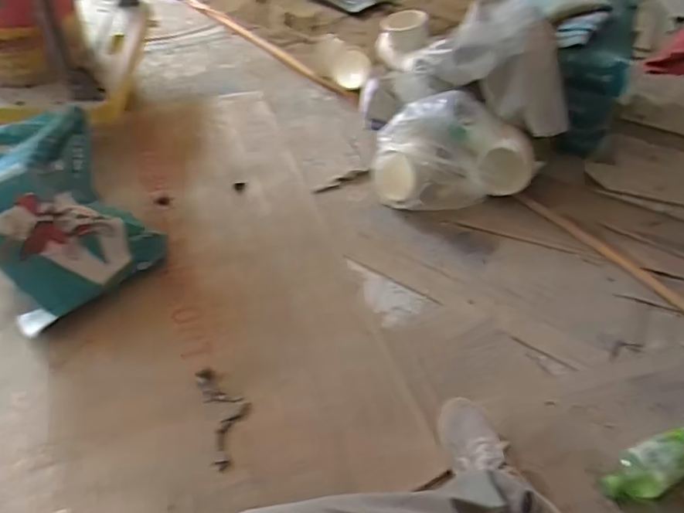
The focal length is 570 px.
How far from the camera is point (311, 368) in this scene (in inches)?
40.42

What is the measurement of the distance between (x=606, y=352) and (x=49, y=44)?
1250mm

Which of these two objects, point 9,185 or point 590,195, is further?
point 590,195

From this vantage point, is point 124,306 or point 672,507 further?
point 124,306

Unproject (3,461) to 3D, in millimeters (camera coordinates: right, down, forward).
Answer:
(-541, 328, 901)

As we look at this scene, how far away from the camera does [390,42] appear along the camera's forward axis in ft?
5.25

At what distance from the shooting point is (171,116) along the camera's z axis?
62.66 inches

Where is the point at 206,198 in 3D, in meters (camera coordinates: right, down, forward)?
(-0.312, -0.135, 1.309)

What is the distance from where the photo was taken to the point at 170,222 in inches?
49.71

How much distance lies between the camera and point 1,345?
1030 millimetres

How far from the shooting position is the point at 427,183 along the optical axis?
126.7 centimetres

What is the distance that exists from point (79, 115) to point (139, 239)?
26.1 cm

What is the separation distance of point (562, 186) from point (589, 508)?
0.69 m

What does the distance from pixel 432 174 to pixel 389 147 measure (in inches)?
4.48

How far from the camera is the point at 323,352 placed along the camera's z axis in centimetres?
104.3

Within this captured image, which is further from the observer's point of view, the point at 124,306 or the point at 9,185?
the point at 124,306

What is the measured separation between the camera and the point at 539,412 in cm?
96.0

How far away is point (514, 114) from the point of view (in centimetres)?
128.6

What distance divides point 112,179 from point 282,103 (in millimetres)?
498

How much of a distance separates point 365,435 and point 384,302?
28.8 cm

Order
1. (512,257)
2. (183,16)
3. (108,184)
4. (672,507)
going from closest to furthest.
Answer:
(672,507), (512,257), (108,184), (183,16)

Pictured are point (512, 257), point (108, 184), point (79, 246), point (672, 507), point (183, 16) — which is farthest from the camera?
point (183, 16)

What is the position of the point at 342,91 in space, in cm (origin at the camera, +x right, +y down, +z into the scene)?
(0.0, -47.4, 163.5)
